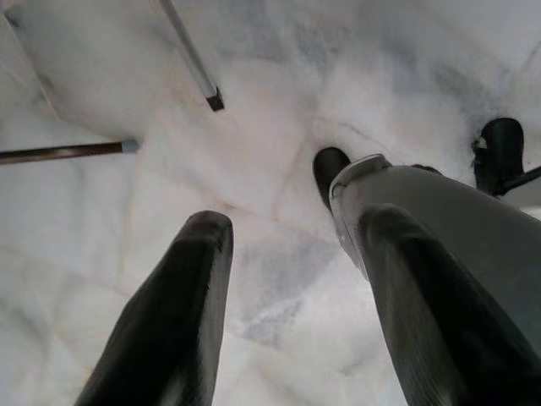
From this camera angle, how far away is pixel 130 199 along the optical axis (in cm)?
65.2

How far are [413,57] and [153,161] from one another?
19.29 inches

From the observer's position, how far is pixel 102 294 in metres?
0.701

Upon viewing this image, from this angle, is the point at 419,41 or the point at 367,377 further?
the point at 367,377

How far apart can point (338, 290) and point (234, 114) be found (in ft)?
1.238

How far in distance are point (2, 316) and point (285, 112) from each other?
2.430 feet

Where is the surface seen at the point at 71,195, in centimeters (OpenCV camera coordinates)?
(-39.2, -1.5, 66.2)

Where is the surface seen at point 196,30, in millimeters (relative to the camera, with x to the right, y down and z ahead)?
(-133, -296, 588)

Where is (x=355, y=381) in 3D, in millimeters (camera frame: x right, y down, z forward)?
(162, 355, 684)

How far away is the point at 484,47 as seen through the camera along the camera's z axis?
0.561 meters

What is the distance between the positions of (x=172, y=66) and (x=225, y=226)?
586mm

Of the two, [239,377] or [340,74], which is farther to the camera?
[239,377]

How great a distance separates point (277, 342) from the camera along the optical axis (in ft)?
2.240

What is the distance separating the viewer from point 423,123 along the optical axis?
58.7 cm

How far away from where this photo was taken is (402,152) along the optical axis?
0.598 m

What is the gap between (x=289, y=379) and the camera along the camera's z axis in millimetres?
695

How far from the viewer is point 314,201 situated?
2.048ft

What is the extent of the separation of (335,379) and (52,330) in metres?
0.604

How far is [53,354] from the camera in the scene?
29.47 inches

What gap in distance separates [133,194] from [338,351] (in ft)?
1.639
